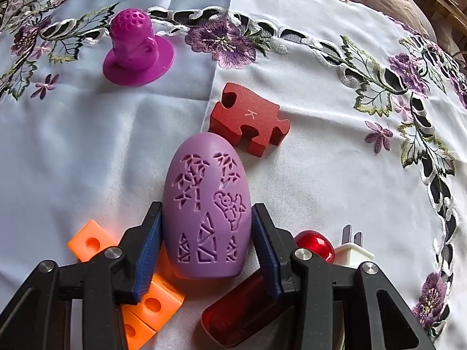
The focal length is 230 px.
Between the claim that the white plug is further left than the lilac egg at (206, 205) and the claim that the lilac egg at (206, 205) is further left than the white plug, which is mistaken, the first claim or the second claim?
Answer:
the first claim
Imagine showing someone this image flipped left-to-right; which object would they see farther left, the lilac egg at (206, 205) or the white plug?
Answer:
the white plug
